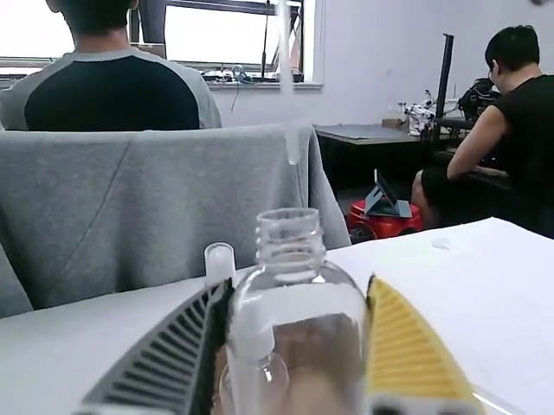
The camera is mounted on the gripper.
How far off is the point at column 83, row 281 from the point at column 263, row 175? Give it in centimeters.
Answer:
Roughly 26 cm.
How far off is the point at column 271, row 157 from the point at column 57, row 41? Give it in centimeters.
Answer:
Roughly 185 cm.
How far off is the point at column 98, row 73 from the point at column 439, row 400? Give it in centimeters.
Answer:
Roughly 65 cm.
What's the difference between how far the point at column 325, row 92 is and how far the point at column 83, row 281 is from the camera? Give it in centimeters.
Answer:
Roughly 194 cm.
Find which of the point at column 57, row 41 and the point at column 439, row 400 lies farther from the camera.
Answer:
The point at column 57, row 41.
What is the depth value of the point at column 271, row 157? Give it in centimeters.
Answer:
Roughly 54 cm.
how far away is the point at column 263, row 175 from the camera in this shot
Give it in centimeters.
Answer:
Roughly 54 cm.
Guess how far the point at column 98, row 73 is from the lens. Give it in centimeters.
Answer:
Roughly 60 cm.
